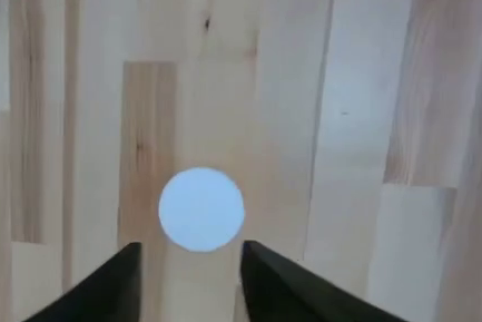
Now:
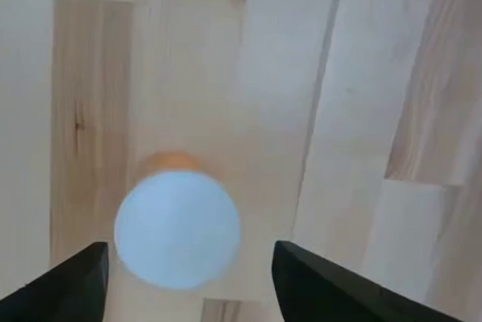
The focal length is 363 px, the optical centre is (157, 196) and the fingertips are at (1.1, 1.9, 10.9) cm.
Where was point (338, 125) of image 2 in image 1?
[338, 141]
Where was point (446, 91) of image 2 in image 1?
[430, 109]
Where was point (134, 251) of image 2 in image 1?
[181, 235]
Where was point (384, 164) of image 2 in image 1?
[382, 172]
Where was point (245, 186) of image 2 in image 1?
[264, 192]
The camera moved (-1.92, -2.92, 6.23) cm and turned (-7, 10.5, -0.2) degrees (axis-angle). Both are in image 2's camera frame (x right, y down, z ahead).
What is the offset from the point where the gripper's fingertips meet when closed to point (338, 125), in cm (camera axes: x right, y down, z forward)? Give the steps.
Match in image 1: (338, 141)
Lens distortion: small
Without the rotation = (338, 141) rotated by (7, -10.5, 0.2) degrees = (265, 101)
Shift in x = 265 - 338 = -73 px
Pixels from centre = 265 - 157 = 108 px
Depth = (focal length * move right - pixels from centre * move ahead) / shift = (363 * (-1.92) - 108 * 6.23) / (-73) = (-696.96 - 672.84) / (-73) = -1369.8 / (-73) = 18.8 cm
Right of the camera = (x - centre x) * depth / focal length = (338 - 157) * 18.8 / 363 = 9.4 cm
Down from the camera = (y - centre y) * depth / focal length = (125 - 196) * 18.8 / 363 = -3.7 cm
Offset = (right, down, depth) - fingertips = (9.4, -3.7, 18.8) - (1.1, 1.9, 10.9) = (8.3, -5.6, 7.9) cm
Between the fingers? no
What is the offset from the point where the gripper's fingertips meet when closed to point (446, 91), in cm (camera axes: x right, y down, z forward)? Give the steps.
Match in image 1: (430, 109)
Lens distortion: small
Without the rotation = (430, 109) rotated by (7, -10.5, 0.2) degrees = (345, 74)
Shift in x = 345 - 446 = -101 px
Pixels from centre = 345 - 157 = 188 px
Depth = (focal length * move right - pixels from centre * move ahead) / shift = (363 * (-1.92) - 188 * 6.23) / (-101) = (-696.96 - 1171.24) / (-101) = -1868.2 / (-101) = 18.5 cm
Right of the camera ≈ 14.9 cm
Down from the camera ≈ -5.4 cm
Offset = (right, down, depth) - fingertips = (14.9, -5.4, 18.5) - (1.1, 1.9, 10.9) = (13.8, -7.3, 7.6) cm
Between the fingers? no
